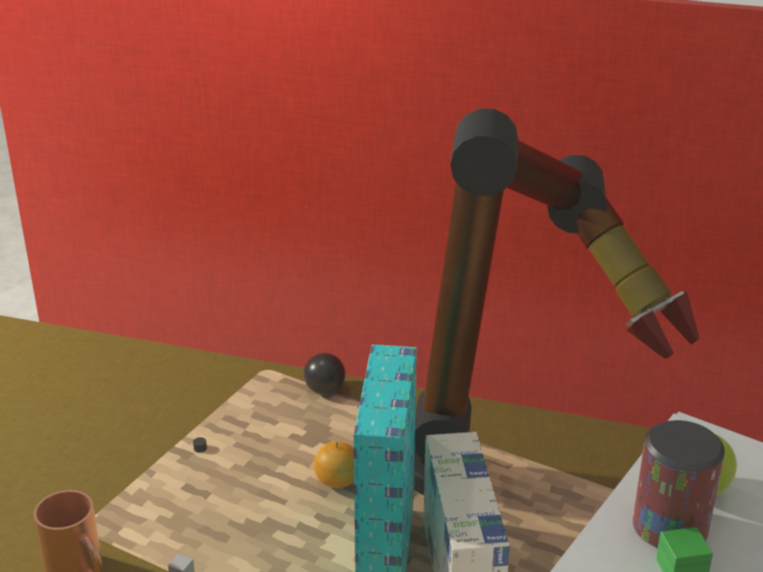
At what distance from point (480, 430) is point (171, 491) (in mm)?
471

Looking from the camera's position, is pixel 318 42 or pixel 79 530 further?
pixel 318 42

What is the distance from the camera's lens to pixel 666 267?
182.5cm

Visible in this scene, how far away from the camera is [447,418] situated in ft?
5.084

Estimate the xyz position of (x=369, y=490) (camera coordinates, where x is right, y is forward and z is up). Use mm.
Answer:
(-14, 1335, -239)

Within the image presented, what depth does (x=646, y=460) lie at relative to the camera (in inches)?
42.60

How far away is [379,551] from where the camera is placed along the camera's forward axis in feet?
4.538

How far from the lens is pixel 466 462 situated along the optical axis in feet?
4.729

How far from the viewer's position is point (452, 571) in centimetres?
132.6

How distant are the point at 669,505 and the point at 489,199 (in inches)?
18.13

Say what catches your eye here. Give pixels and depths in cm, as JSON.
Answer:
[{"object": "cube", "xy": [683, 551], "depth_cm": 105.8}, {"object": "ball", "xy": [324, 373], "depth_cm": 177.7}]

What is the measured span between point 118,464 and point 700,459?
3.020 feet

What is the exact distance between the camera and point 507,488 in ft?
5.337

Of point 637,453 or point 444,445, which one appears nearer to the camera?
point 444,445

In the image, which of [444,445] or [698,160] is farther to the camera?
[698,160]

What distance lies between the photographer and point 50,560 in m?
1.435

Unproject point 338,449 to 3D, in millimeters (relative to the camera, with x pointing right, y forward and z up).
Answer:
(-60, 1605, -230)

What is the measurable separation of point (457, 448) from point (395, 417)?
0.173m
